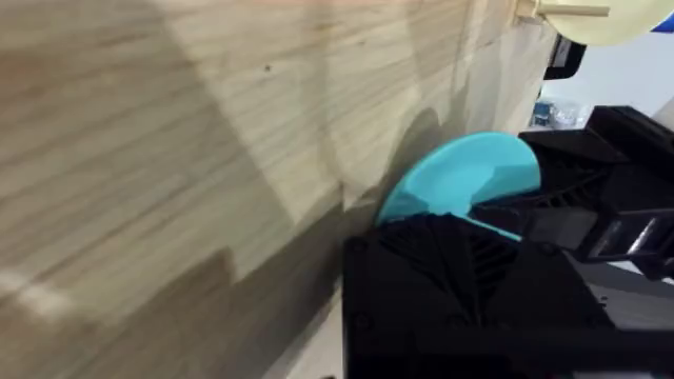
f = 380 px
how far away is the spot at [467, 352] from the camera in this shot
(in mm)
~103mm
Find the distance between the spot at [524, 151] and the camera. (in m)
~0.207m
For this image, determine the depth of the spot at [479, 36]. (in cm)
~26.5cm
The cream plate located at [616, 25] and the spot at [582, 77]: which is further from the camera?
The spot at [582, 77]
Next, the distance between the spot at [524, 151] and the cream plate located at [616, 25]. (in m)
~0.231m
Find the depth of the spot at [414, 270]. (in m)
~0.151m
